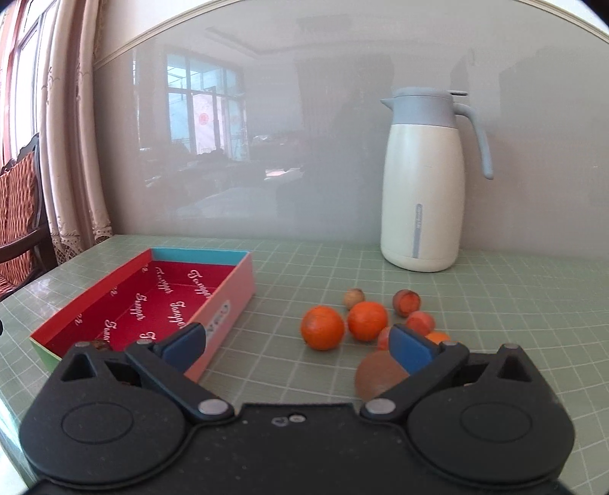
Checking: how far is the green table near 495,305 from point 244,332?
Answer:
Point 244,332 lies at a distance from the green table near 495,305 of about 0.309 m.
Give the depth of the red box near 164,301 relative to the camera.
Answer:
From the lens, the red box near 164,301 is about 0.356 m away.
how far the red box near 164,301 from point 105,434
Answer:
The distance separating the red box near 164,301 and point 105,434 is roughly 0.348 m.
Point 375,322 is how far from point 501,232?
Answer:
The vector from point 501,232 to point 375,322 has a length of 0.381 m.
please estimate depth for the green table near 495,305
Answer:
From where the picture was taken, the green table near 495,305 is about 0.294 m away.
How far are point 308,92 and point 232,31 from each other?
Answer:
A straight line from point 308,92 to point 232,31 would be 0.231 m long.
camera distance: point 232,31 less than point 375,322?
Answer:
No
